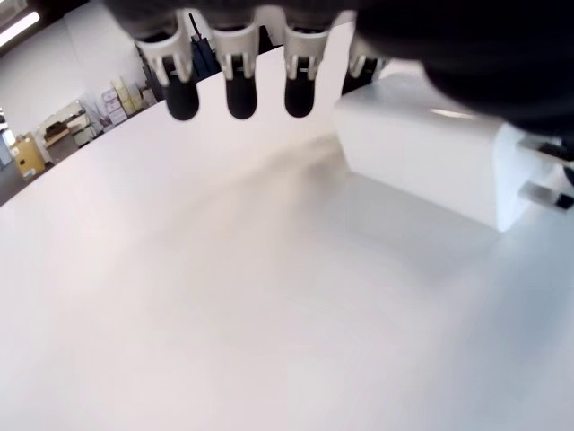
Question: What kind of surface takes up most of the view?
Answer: A smooth white tabletop.

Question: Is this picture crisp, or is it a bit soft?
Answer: Soft and somewhat blurry.

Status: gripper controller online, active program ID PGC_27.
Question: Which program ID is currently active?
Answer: The active program ID is PGC_27.

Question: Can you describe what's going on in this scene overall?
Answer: A robotic hand with black-tipped fingers hovers over a white surface, close to a white block-shaped object with metal prongs. In the background there is a room with shelves, boxes and a bright ceiling light.

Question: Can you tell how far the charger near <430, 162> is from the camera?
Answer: about 10.1 centimeters

